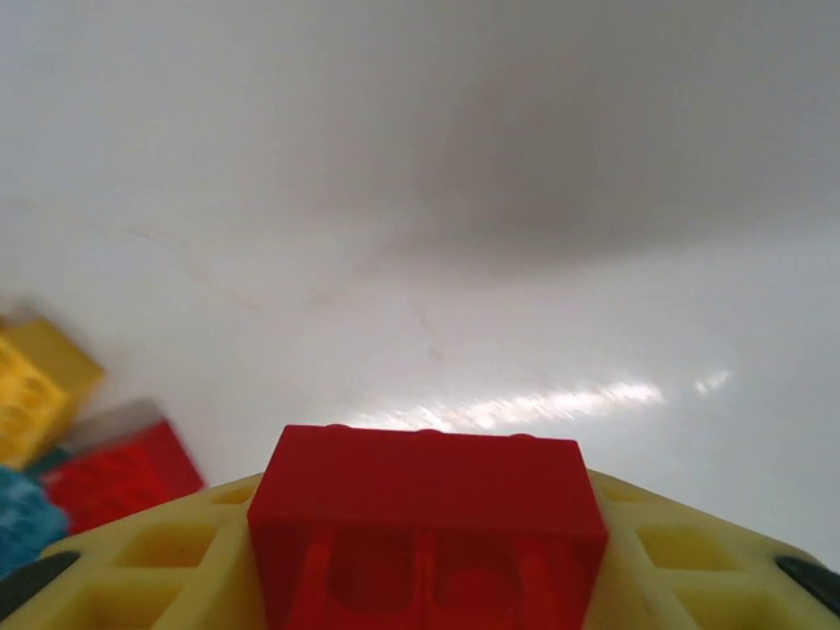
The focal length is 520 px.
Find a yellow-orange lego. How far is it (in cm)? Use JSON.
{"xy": [47, 377], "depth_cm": 17.5}
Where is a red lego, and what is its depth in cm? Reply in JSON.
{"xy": [386, 530], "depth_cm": 6.7}
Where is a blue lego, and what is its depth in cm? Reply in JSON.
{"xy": [33, 524], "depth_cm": 19.8}
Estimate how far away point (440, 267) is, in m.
0.153
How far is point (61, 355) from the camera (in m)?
0.184
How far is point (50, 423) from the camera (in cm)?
18.2
